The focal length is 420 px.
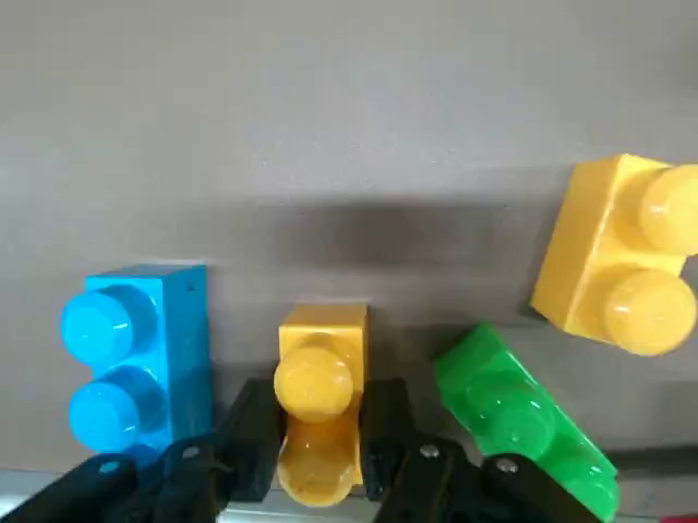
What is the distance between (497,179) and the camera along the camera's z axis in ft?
0.57

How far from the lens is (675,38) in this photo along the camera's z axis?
0.530 ft

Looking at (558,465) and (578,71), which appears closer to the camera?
(558,465)

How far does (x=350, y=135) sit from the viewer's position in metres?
0.18

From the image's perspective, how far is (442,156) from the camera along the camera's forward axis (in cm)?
17.5

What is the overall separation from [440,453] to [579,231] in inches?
3.88

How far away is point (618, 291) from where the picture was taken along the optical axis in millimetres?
126

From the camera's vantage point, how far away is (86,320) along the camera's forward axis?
0.14m

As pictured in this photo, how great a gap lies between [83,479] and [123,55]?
17.1 centimetres

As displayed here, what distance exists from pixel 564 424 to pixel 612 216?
0.242 ft

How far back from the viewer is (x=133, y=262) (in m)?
0.19

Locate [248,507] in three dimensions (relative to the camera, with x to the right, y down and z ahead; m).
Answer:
(-0.048, 0.111, 0.192)

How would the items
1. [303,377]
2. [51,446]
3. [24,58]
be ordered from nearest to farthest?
[303,377] → [24,58] → [51,446]

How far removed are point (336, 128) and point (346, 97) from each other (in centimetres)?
1.3

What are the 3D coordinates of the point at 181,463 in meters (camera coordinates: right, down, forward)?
(-0.039, 0.046, 0.097)

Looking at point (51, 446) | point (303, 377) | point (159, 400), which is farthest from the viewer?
point (51, 446)

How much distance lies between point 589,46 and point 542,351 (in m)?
0.13

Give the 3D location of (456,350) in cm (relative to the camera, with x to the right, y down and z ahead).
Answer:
(4.4, 3.6, 18.0)

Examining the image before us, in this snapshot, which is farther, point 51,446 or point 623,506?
point 51,446

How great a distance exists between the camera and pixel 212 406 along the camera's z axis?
0.651ft

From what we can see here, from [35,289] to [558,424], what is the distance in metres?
0.23

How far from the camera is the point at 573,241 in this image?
155 mm

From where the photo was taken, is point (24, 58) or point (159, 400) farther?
point (24, 58)
